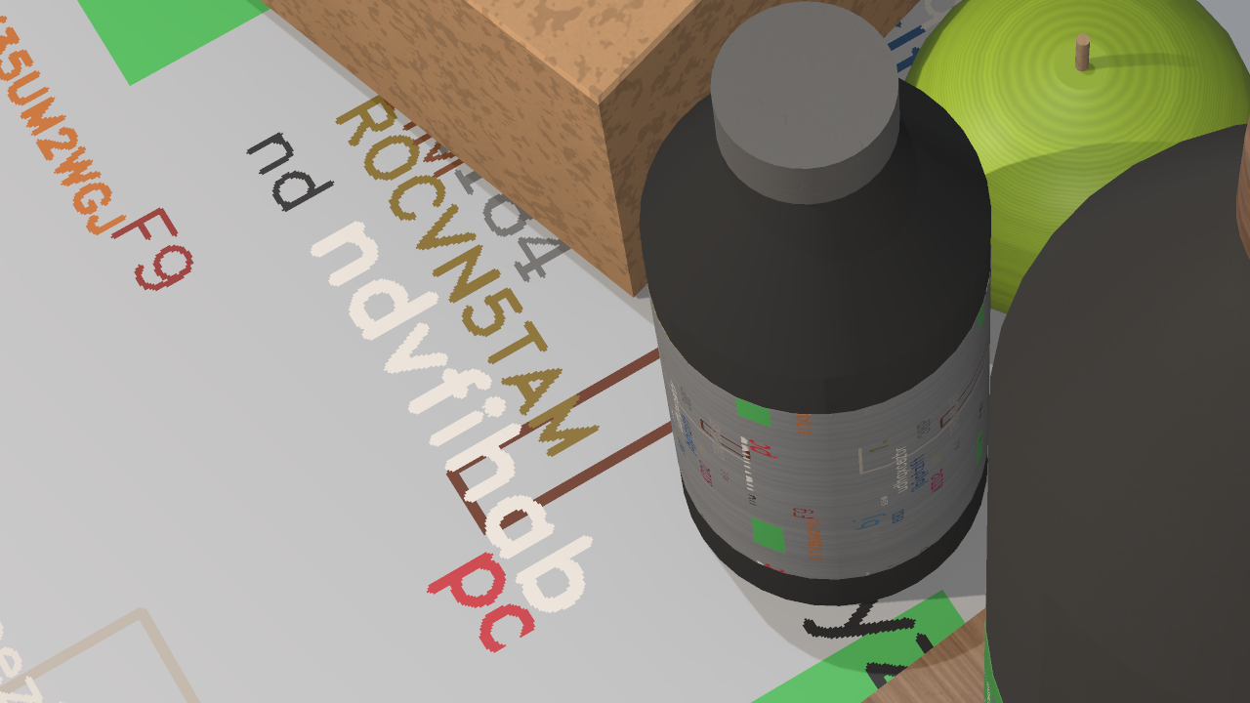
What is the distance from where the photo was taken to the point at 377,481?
79.7cm

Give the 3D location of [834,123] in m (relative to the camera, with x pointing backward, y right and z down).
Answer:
(-0.641, 0.033, -0.036)

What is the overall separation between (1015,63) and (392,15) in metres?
0.122

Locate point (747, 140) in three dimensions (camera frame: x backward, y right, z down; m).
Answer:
(-0.641, 0.019, -0.034)

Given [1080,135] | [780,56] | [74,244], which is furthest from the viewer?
[74,244]

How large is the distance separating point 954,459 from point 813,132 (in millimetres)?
116

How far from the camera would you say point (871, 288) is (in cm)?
66.7

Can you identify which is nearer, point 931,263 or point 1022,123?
point 931,263

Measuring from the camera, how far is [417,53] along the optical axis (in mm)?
788

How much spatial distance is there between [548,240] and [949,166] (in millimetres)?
155

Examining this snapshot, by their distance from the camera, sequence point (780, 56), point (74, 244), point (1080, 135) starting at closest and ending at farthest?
1. point (780, 56)
2. point (1080, 135)
3. point (74, 244)

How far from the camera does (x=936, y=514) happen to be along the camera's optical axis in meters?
0.753

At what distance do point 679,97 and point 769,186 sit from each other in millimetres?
114

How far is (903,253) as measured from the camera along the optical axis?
667mm

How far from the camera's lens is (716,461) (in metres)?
0.731

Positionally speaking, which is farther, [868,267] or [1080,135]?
[1080,135]

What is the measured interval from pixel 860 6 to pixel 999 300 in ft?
0.239

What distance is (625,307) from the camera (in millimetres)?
808

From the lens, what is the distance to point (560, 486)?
0.793 m

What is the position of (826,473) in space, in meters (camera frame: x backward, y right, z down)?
(-0.716, 0.036, 0.022)

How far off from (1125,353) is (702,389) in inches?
7.89

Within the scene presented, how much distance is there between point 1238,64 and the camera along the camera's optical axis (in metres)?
0.764
